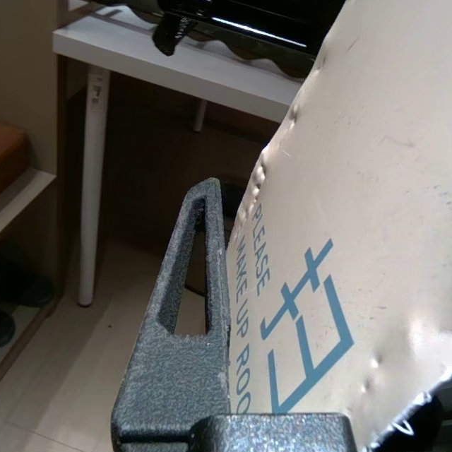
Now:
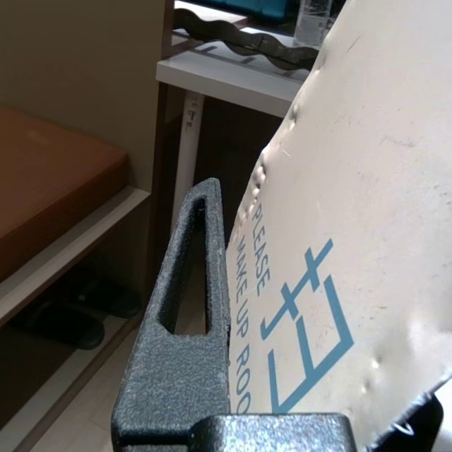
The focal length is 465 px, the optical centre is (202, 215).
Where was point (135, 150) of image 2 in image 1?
[35, 129]
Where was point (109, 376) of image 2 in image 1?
[24, 372]
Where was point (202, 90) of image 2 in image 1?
[112, 66]
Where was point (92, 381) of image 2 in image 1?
[6, 379]
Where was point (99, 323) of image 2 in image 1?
[7, 316]
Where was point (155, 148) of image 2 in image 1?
[57, 127]
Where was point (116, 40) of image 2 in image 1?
[2, 3]
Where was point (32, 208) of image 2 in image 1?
out of view
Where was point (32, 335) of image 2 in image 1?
out of view
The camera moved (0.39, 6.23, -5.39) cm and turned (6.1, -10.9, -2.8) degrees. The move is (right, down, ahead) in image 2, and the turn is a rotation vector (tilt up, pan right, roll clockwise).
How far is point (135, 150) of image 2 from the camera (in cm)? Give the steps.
Same point in image 1: (35, 129)
Lens distortion: small
Corrected for the turn = (35, 129) rotated by (-6.1, 10.9, 2.8) degrees = (134, 177)
Disparity in y = 177 - 150 = 27 px
Pixels from centre = 177 - 215 = -38 px
Depth = (focal length * move down - pixels from centre * move ahead) / disparity = (465 * 6.23 - (-38) * (-5.39)) / 27 = (2896.95 - 204.82) / 27 = 2692.13 / 27 = 99.7 cm
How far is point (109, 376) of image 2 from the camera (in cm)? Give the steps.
Same point in image 1: (24, 372)
Lens distortion: small
Corrected for the turn = (24, 372) rotated by (-6.1, 10.9, 2.8) degrees = (106, 412)
Disparity in y = 412 - 376 = 36 px
Pixels from centre = 412 - 215 = 197 px
Depth = (focal length * move down - pixels from centre * move ahead) / disparity = (465 * 6.23 - 197 * (-5.39)) / 36 = (2896.95 - (-1061.83)) / 36 = 3958.78 / 36 = 110.0 cm
